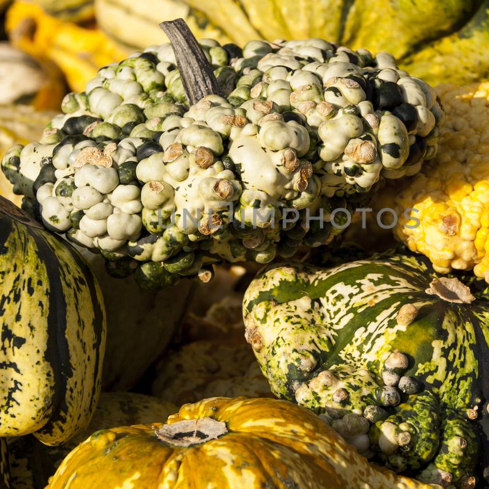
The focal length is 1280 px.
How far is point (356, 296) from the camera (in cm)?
55.3
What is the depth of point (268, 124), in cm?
51.3
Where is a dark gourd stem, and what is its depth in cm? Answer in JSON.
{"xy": [190, 61], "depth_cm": 55.8}
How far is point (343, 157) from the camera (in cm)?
52.7
